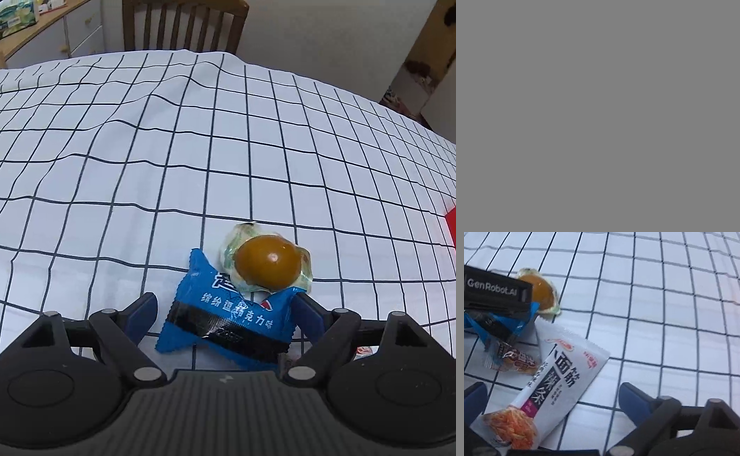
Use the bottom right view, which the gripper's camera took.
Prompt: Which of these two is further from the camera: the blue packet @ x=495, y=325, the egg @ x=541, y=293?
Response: The egg

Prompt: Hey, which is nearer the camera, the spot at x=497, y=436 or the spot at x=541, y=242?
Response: The spot at x=497, y=436

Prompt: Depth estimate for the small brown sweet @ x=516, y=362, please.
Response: Roughly 18.8 centimetres

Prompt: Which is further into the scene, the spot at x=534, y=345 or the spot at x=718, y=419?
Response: The spot at x=534, y=345

